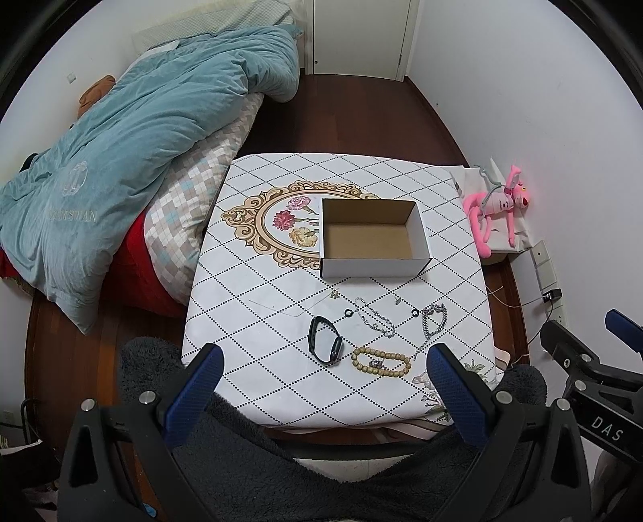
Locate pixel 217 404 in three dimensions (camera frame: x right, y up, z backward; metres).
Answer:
(-0.160, -0.196, -0.306)

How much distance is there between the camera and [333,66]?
1.666 metres

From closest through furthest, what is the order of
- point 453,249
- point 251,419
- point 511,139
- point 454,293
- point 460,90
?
point 251,419
point 454,293
point 453,249
point 511,139
point 460,90

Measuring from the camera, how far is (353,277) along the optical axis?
1.402ft

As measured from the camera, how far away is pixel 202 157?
1.730 feet

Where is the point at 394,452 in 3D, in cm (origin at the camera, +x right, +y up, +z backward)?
(12.1, -30.8, -32.7)

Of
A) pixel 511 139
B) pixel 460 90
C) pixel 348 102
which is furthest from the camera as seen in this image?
pixel 348 102

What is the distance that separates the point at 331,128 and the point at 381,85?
1.007m

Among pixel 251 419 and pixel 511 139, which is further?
pixel 511 139

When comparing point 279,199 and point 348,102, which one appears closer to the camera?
point 279,199

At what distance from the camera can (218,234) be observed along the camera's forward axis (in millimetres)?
458

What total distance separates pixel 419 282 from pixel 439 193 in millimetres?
252

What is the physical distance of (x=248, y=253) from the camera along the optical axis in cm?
44.2

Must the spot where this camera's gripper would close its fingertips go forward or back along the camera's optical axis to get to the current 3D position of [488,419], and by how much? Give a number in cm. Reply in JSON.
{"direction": "back", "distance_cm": 7.5}

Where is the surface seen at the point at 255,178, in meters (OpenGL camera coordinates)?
(-0.158, 0.219, -0.525)

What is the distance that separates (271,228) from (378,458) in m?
0.464

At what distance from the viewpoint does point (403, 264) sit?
0.383 metres

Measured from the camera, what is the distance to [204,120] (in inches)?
18.56

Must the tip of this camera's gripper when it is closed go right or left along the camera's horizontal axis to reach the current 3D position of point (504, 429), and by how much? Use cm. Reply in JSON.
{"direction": "right", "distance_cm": 5.4}

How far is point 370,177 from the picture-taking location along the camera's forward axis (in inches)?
20.99

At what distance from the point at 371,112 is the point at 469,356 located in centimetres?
166.5

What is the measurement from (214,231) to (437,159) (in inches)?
52.84

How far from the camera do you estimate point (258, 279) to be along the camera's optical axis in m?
0.421

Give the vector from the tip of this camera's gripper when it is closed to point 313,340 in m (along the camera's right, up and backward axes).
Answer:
(-0.017, -0.071, -0.248)

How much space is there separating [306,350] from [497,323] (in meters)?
0.887

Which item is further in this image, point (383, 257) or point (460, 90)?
point (460, 90)

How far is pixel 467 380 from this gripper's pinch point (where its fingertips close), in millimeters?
78
